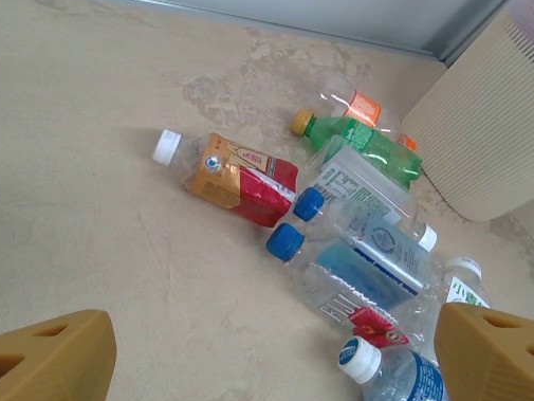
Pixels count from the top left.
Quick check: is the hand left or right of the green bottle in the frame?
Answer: Left
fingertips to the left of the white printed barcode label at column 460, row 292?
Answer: Yes
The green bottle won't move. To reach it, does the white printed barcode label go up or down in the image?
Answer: Up
